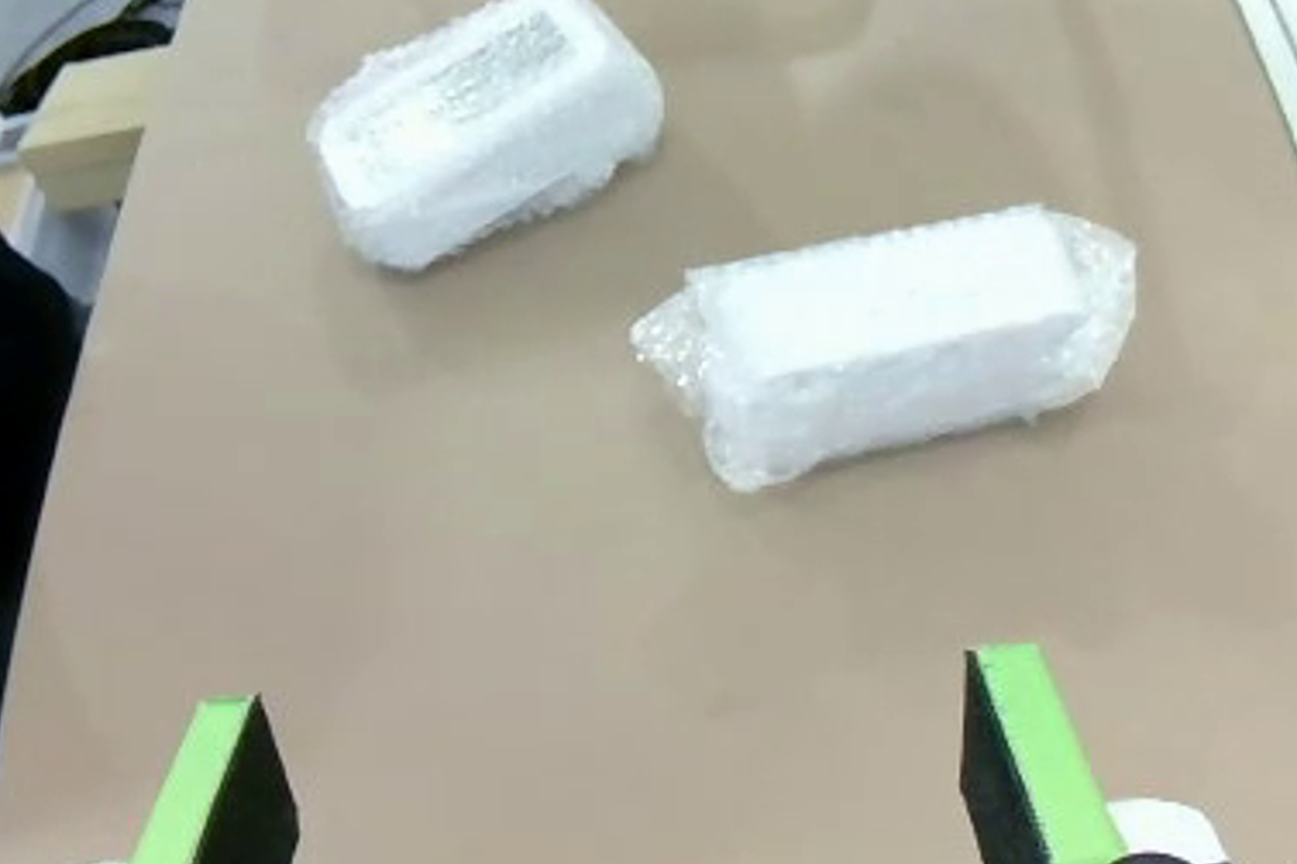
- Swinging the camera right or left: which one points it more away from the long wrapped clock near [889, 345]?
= left
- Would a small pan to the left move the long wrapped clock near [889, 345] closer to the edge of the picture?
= yes
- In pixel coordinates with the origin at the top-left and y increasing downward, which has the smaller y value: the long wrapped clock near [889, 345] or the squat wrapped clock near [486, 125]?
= the squat wrapped clock
